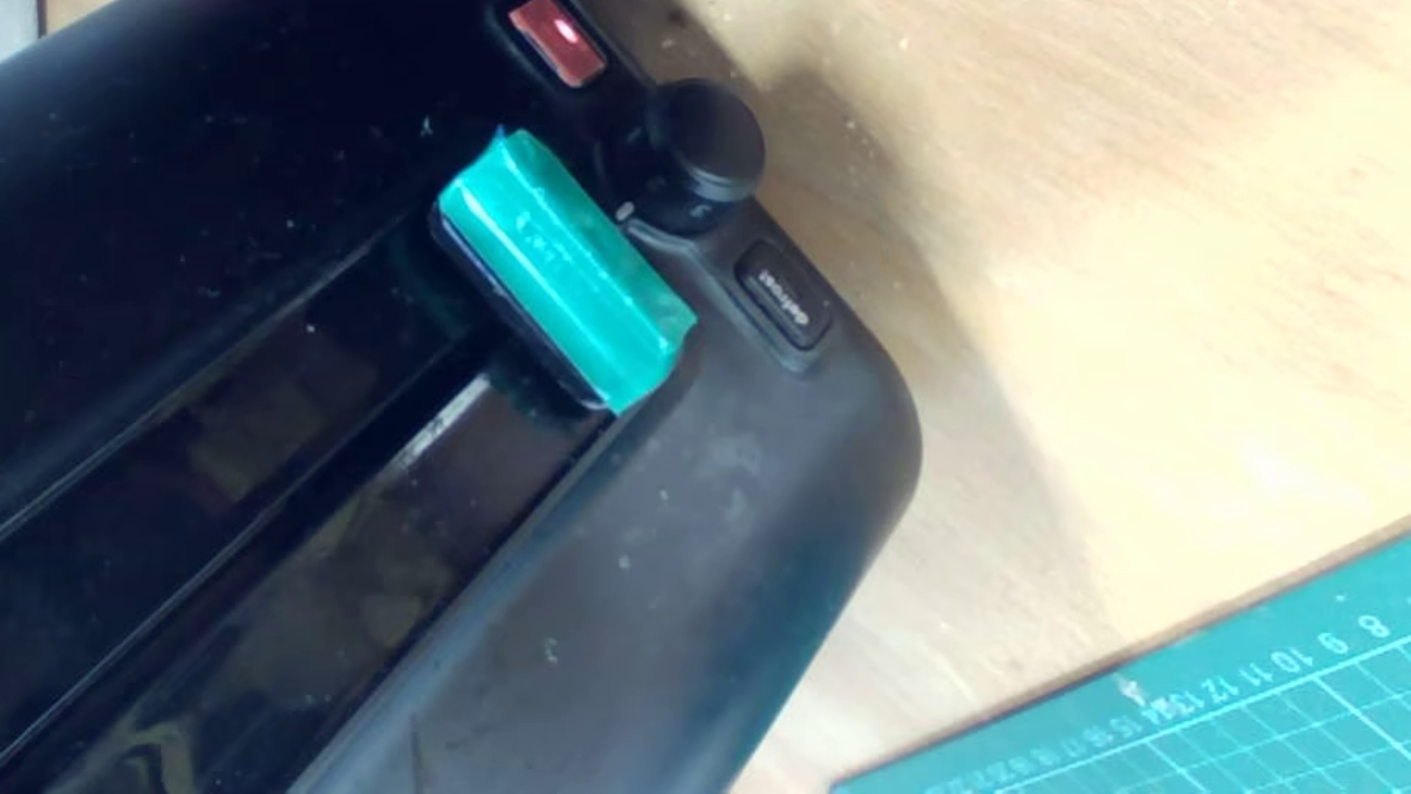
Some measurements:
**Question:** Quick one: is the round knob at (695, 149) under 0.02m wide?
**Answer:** Nope

